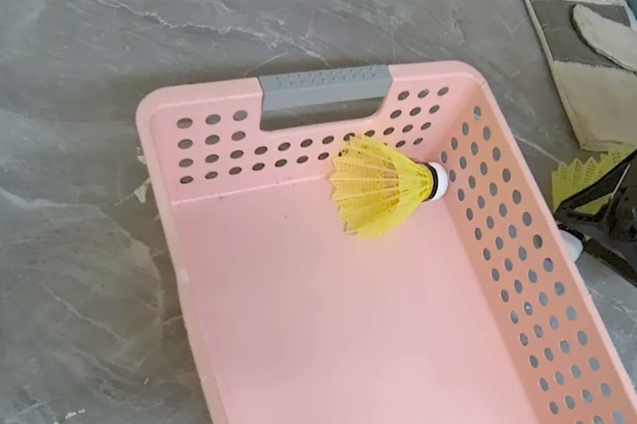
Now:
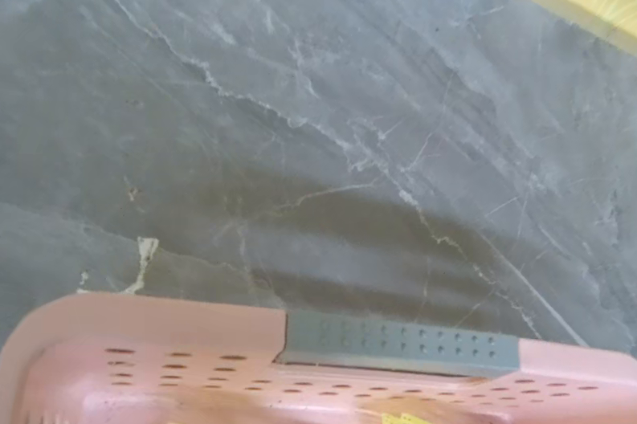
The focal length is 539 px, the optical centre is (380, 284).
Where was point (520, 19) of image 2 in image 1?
out of view
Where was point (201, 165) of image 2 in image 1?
[177, 70]
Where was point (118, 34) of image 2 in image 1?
[96, 11]
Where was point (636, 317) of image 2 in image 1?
[493, 83]
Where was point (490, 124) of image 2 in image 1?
out of view
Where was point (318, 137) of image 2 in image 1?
[241, 35]
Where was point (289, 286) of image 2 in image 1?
hidden
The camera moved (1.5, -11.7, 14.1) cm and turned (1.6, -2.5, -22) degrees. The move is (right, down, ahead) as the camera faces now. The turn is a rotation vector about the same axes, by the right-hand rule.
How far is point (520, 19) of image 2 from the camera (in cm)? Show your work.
Same point in image 1: out of view, so can't triangulate
Estimated depth ~ 34.9 cm
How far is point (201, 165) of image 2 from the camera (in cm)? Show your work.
Same point in image 1: (177, 70)
Lens distortion: small, but non-square pixels can throw off triangulation
Estimated depth ~ 23.6 cm
